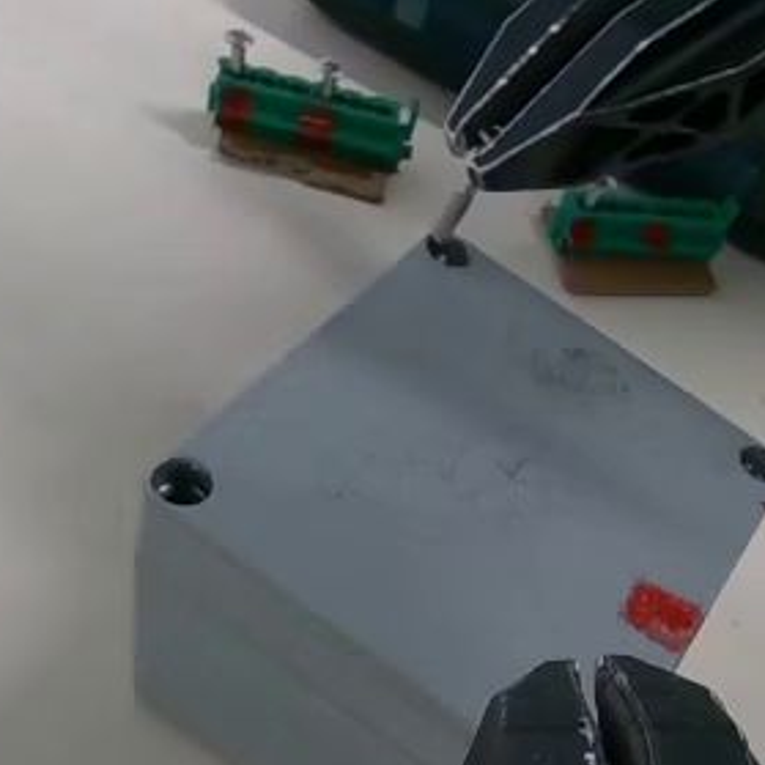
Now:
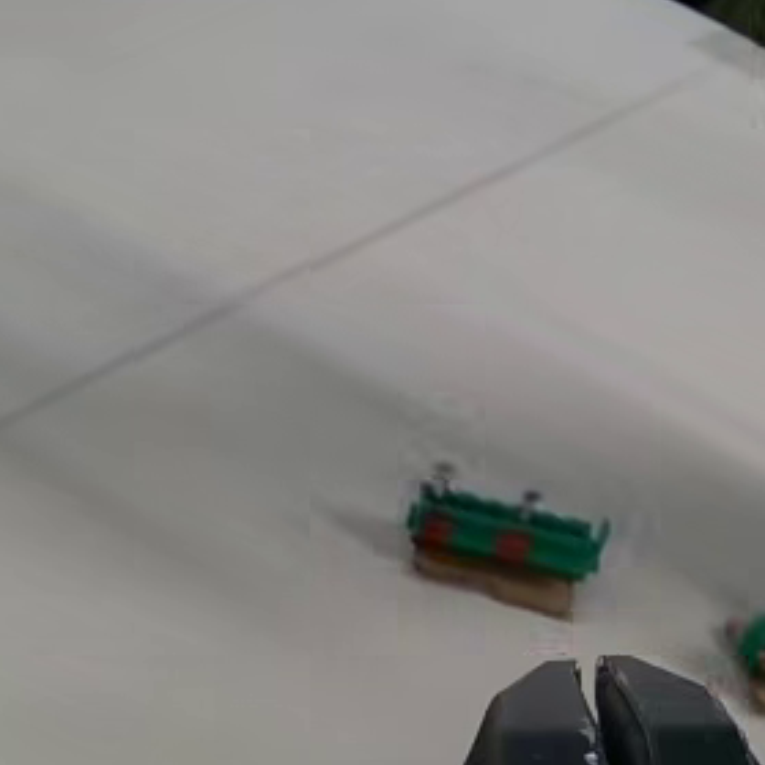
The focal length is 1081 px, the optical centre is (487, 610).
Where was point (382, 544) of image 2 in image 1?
[190, 133]
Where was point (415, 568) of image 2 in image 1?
[221, 154]
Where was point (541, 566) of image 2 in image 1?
[349, 147]
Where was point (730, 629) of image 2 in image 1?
[545, 215]
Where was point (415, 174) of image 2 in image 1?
out of view
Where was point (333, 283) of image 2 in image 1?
out of view
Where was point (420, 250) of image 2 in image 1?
out of view
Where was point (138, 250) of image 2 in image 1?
out of view
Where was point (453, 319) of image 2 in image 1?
out of view
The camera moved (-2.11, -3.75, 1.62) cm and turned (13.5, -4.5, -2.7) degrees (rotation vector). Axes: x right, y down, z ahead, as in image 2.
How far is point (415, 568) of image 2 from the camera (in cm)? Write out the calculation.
In image 1: (221, 154)
Lens distortion: small
Corrected for the turn = (221, 154) rotated by (-13.5, 4.5, 2.7) degrees = (339, 427)
Shift in y = 427 − 568 = -141 px
Pixels from centre = 427 − 610 = -183 px
Depth = (focal length × move down − pixels from centre × move ahead) / shift = (1081 × (-3.75) − (-183) × 1.62) / (-141) = (-4053.75 − (-296.46)) / (-141) = -3757.29 / (-141) = 26.6 cm
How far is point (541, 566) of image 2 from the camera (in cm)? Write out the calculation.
In image 1: (349, 147)
Lens distortion: small
Corrected for the turn = (349, 147) rotated by (-13.5, 4.5, 2.7) degrees = (456, 424)
Shift in y = 424 − 566 = -142 px
Pixels from centre = 424 − 610 = -186 px
Depth = (focal length × move down − pixels from centre × move ahead) / shift = (1081 × (-3.75) − (-186) × 1.62) / (-142) = (-4053.75 − (-301.32)) / (-142) = -3752.43 / (-142) = 26.4 cm
